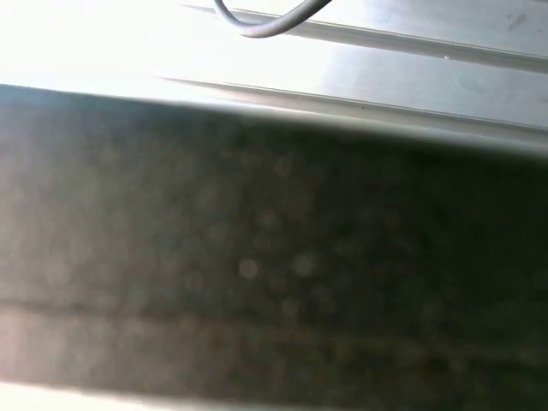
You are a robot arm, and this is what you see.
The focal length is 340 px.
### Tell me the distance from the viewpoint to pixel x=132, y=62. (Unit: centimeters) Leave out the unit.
18.8

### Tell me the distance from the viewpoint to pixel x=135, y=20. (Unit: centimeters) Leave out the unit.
18.6

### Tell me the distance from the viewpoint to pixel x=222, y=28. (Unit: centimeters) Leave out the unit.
18.9

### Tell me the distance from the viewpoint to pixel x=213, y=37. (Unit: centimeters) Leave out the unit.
18.9

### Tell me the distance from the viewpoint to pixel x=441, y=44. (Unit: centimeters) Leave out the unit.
19.4

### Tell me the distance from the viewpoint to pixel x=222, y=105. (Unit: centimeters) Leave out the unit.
18.6

